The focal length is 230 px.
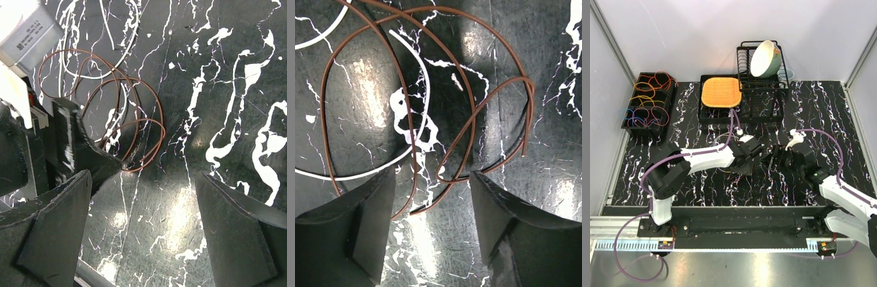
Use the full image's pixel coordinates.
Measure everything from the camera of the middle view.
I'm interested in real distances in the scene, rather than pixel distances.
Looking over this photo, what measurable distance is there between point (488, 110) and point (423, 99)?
0.039 meters

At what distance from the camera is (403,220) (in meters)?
0.177

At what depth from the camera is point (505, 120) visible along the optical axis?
0.468ft

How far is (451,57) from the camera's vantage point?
125 mm

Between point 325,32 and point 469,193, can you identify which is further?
point 469,193

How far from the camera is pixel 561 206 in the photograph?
0.173 meters

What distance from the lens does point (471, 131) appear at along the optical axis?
0.146m

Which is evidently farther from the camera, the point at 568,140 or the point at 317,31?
the point at 568,140

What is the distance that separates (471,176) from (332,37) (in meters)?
0.114

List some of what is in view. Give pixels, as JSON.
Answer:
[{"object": "white cable", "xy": [428, 90]}]

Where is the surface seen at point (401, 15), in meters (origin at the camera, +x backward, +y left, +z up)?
(-0.117, 0.019, 0.064)

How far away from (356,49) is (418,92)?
0.040 metres

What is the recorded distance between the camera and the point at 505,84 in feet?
0.433

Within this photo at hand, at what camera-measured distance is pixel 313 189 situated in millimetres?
164

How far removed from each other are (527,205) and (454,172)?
0.241ft

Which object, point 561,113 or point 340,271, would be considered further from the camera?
point 561,113

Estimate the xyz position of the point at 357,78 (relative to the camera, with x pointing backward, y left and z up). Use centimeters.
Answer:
(-13.1, 4.6, 3.7)

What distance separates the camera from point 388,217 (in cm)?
12.9
